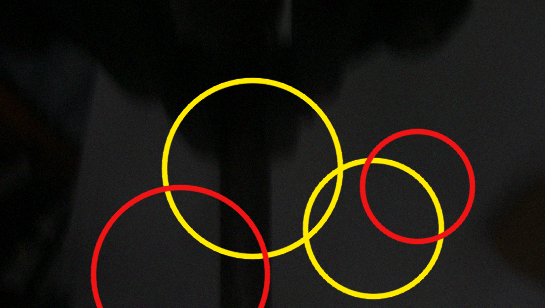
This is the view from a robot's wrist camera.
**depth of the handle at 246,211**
Roughly 83 millimeters.

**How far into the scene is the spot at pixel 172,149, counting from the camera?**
212 millimeters.

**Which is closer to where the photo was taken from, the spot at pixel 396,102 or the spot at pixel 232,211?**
Should be the spot at pixel 232,211.

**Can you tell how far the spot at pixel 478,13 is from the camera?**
I'd estimate 160 millimeters.

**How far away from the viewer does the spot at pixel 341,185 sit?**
The spot at pixel 341,185 sits about 209 millimeters away.

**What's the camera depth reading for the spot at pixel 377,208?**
Maybe 213 millimeters.

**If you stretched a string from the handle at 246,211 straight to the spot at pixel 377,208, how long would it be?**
My estimate is 159 millimeters.

